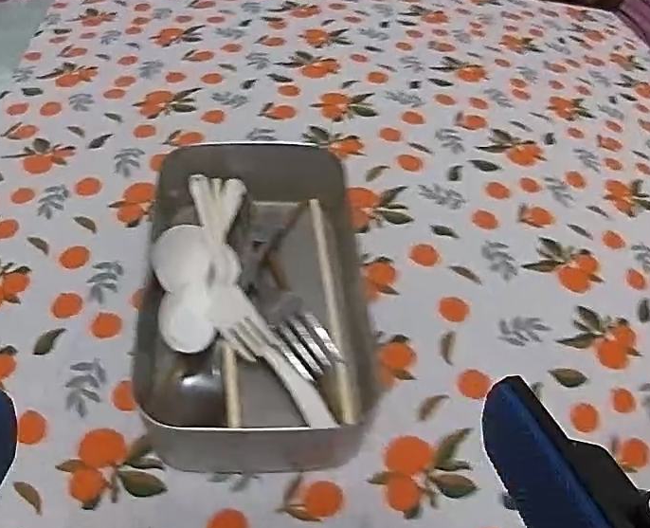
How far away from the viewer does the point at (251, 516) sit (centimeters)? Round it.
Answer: About 28 centimeters from the camera.
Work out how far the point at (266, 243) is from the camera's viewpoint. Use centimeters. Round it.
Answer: About 36 centimeters from the camera.
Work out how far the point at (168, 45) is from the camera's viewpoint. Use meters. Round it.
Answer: I'd say 0.58 meters.
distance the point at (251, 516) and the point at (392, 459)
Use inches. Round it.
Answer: I get 3 inches.
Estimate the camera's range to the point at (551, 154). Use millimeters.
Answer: I'd estimate 511 millimeters.
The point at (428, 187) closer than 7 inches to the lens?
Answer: Nope
